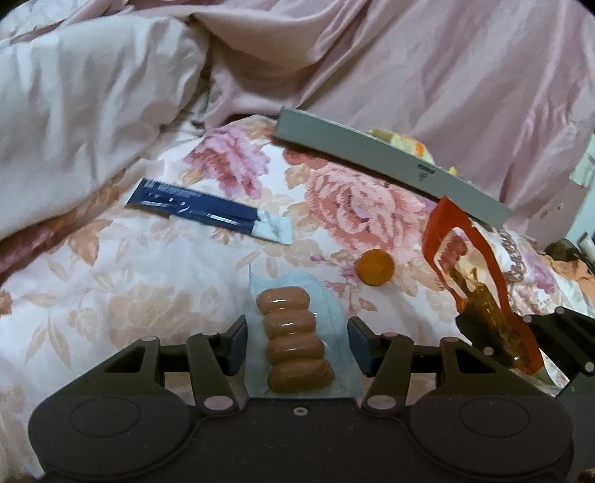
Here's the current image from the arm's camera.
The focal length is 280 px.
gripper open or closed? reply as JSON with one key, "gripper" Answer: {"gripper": "open"}
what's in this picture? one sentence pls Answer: A black gripper faces a pack of four small sausages on a floral bedspread, with a blue and white packet, a round orange item, a long grey box and a red-edged packet around it.
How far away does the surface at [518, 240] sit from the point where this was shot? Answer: Around 370 mm.
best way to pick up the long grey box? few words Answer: Grip across its narrow side, gently
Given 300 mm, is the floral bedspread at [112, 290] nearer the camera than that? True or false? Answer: True.
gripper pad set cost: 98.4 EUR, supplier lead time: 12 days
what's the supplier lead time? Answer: The supplier lead time is 12 days.
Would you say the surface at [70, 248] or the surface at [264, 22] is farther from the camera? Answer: Probably the surface at [264, 22].
